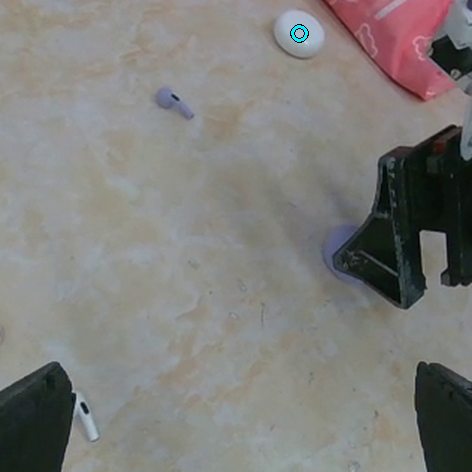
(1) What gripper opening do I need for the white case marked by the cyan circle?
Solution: 48 millimetres
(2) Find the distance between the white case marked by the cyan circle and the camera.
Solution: 534 millimetres
